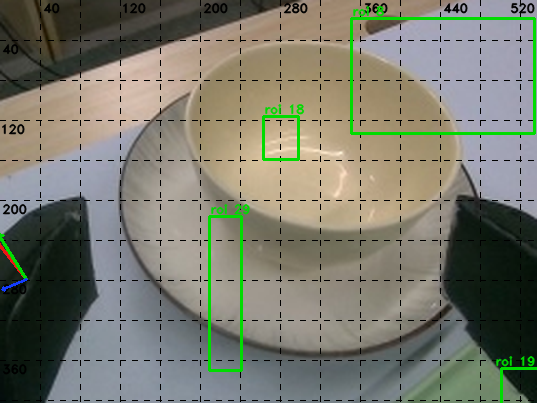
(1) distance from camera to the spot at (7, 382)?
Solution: 6.3 cm
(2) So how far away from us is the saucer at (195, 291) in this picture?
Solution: 21.7 cm
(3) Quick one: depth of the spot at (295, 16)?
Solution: 44.3 cm
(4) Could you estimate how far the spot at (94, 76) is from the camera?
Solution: 36.1 cm
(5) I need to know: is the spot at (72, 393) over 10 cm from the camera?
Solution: Yes
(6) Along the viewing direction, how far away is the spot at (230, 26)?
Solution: 42.3 cm
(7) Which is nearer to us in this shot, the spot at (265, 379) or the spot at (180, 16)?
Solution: The spot at (265, 379)
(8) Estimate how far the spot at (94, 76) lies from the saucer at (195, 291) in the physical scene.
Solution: 22.7 cm
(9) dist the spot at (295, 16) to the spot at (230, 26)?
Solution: 6.5 cm
